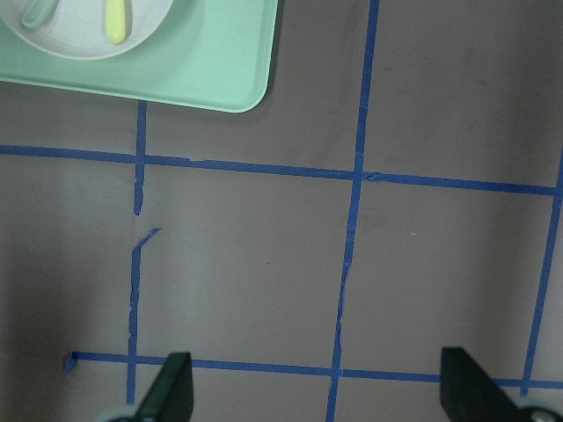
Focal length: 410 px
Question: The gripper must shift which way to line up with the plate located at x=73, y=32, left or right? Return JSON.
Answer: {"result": "left"}

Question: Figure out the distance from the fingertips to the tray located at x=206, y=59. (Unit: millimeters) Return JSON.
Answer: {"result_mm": 374}

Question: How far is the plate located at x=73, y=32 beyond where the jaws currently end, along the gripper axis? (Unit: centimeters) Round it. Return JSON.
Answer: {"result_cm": 30}

